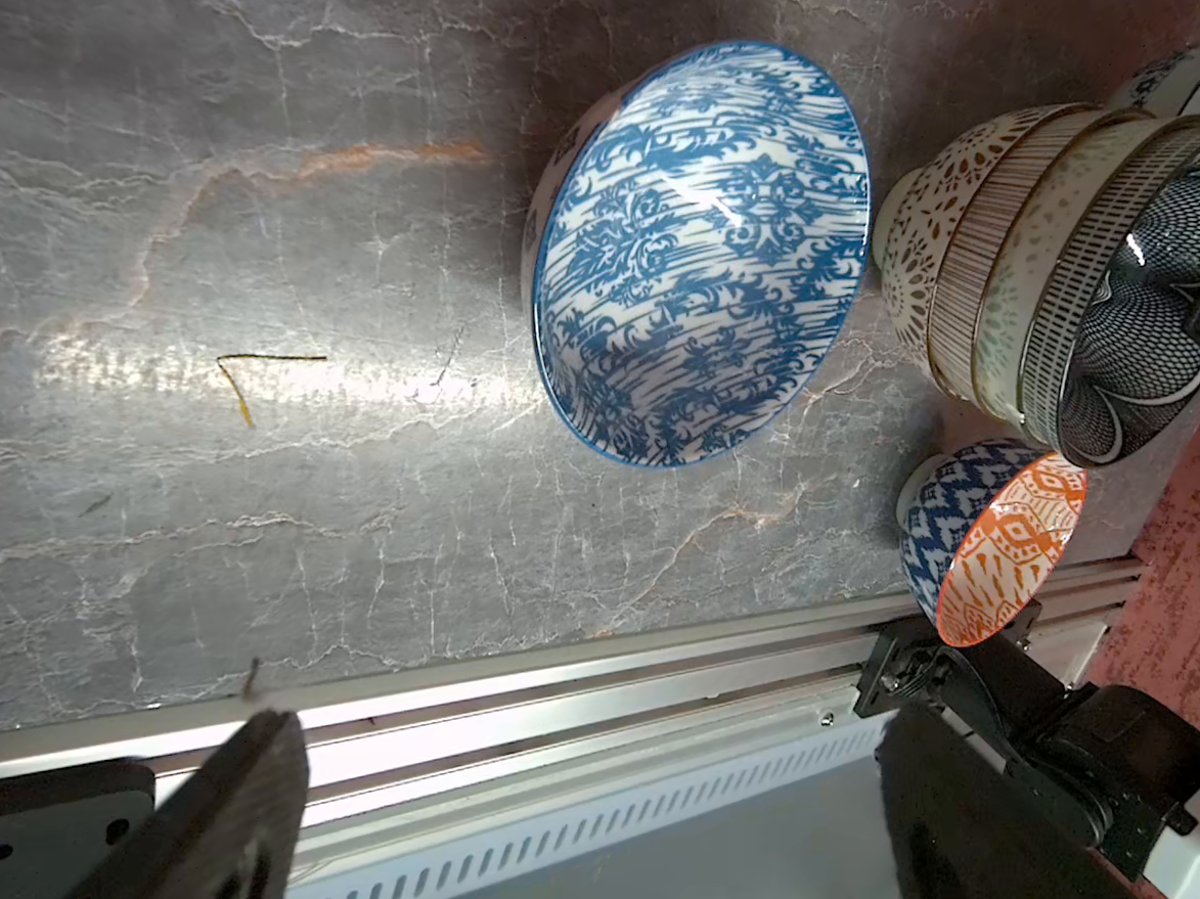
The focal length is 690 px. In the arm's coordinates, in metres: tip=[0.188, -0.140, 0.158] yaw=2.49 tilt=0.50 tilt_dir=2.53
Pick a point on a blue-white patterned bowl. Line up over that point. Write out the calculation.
Blue-white patterned bowl: at (696, 236)
Spot straight below the gripper: (358, 330)
Offset right in the picture ≈ 0.116 m
Offset up in the picture ≈ 0.014 m
Picture right, in the arm's axes = (cos(yaw), sin(yaw)) = (cos(2.49), sin(2.49)) = (-0.795, 0.606)
Picture up, in the arm's axes = (-sin(yaw), cos(yaw)) = (-0.606, -0.795)
Move = offset right × picture right + offset up × picture up = 0.116 × (-0.795, 0.606) + 0.014 × (-0.606, -0.795) = (-0.101, 0.059) m
New position = tip + move = (0.188, -0.140) + (-0.101, 0.059) = (0.087, -0.081) m
Length of the move = √((-0.101)² + 0.059²) = 0.117 m
Lined up before the move (within 0.02 m)? 0.117 ≥ 0.02, so no
